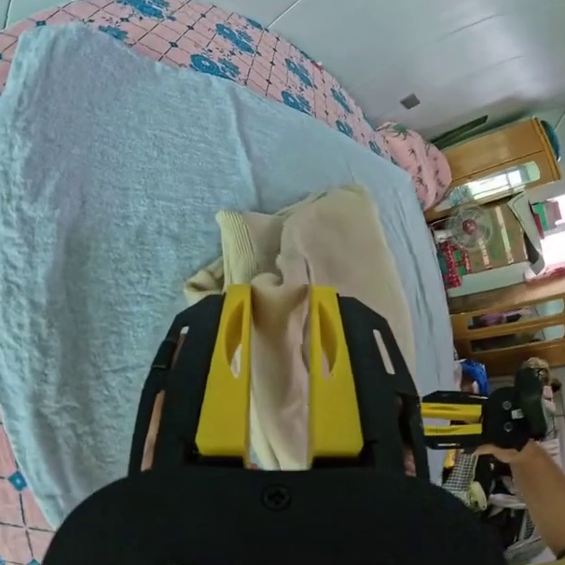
Relative to the camera, the point at 176,276 sits at a depth of 22.8 cm.
Relative to the camera, the point at 480,299 sits at a depth of 286.4 cm.
Relative to the camera, the point at 474,269 sits at a depth of 264.1 cm.
Relative to the camera, the point at 444,241 sits at a depth of 257.1 cm.
Relative to the camera, the point at 336,180 sits at a depth of 49.0 cm.
